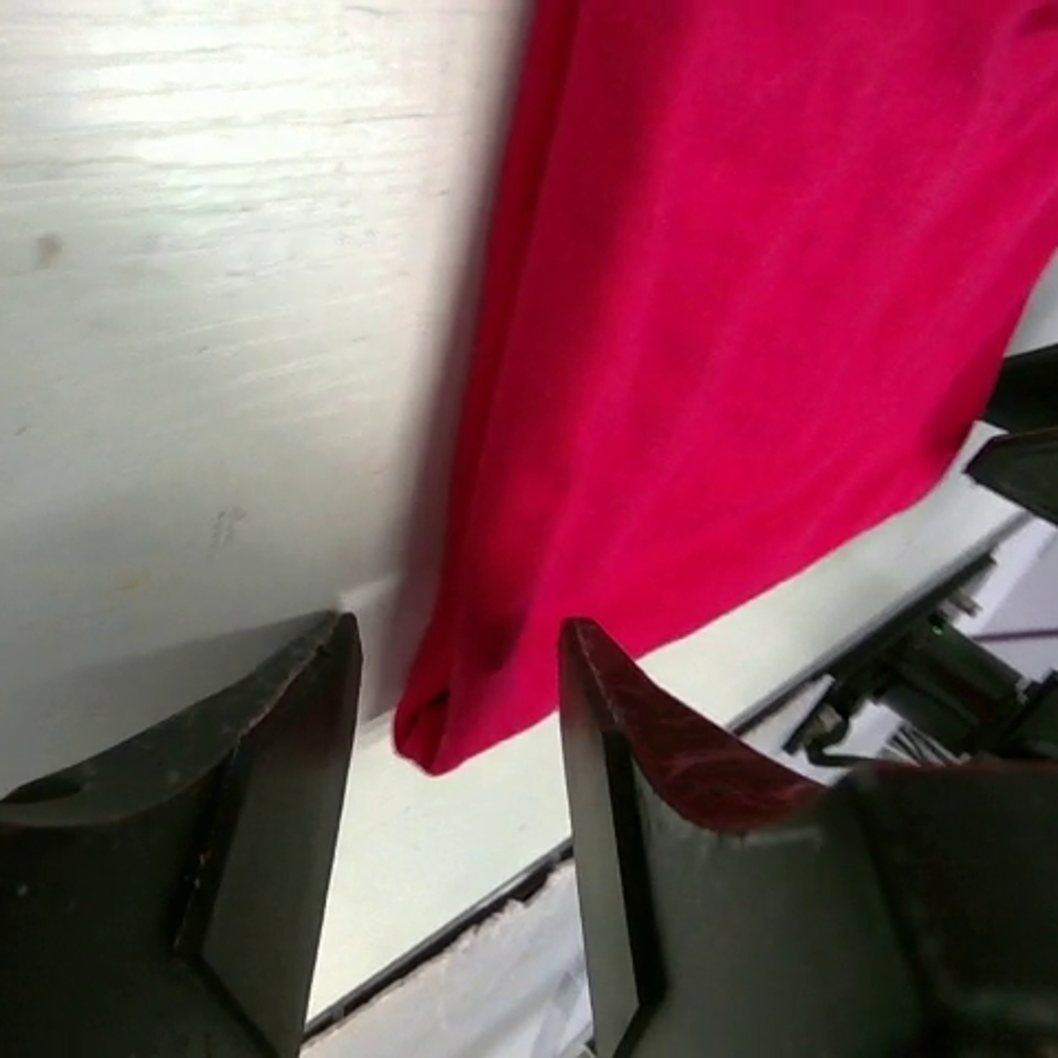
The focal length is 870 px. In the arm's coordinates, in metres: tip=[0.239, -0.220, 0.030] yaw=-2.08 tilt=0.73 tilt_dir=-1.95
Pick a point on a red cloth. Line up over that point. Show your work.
Red cloth: pixel (779, 221)
Going straight down, the gripper lands at: (441, 622)
Gap right in the image ≈ 0.071 m
Gap up in the image ≈ 0.053 m
Image right, in the arm's axes = (cos(yaw), sin(yaw)) = (cos(-2.08), sin(-2.08)) = (-0.487, -0.873)
Image up, in the arm's axes = (-sin(yaw), cos(yaw)) = (0.873, -0.487)
Move = gap right · image right + gap up · image up = 0.071 · (-0.487, -0.873) + 0.053 · (0.873, -0.487) = (0.012, -0.088) m
New position = tip + move = (0.239, -0.220) + (0.012, -0.088) = (0.251, -0.308) m
Length of the move = √(0.012² + (-0.088)²) = 0.089 m
Lined up before moving (within 0.02 m)? 0.089 ≥ 0.02, so no
